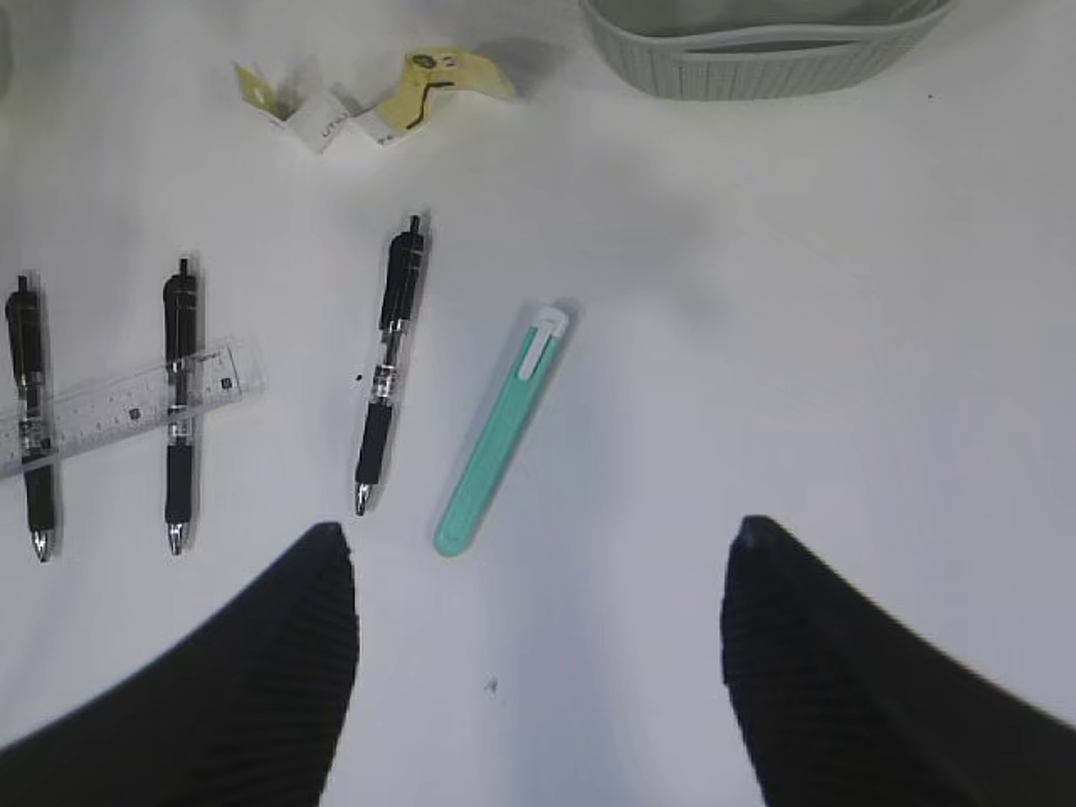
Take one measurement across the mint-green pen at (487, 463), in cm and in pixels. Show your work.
Actual size: about 12.7 cm
Endpoints: (445, 556), (558, 309)
Size in pixels = sqrt((558 - 445)^2 + (556 - 309)^2) = 272 px
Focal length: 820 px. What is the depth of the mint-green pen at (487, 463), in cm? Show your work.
Distance = focal length * actual size / size in pixels = 820 * 12.7 / 272 = 38.3 cm
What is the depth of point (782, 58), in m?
0.309
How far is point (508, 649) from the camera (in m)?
0.388
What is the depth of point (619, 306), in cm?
39.0
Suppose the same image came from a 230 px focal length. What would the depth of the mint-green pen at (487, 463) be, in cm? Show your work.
Distance = focal length * actual size / size in pixels = 230 * 12.7 / 272 = 10.7 cm
